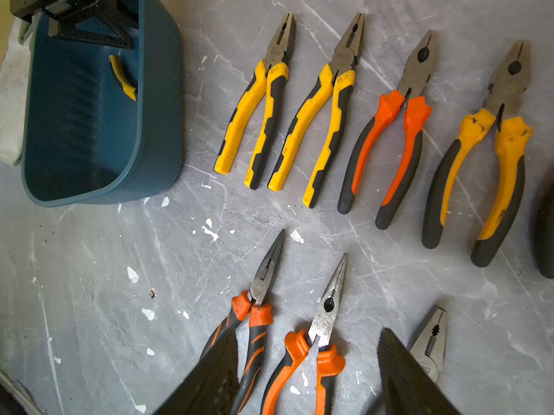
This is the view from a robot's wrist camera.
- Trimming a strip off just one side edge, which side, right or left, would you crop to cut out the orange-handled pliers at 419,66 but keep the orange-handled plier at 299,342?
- right
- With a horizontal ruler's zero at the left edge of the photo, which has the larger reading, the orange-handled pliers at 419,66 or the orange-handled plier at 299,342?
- the orange-handled pliers
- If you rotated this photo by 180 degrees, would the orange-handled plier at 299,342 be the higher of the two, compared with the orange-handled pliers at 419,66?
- yes
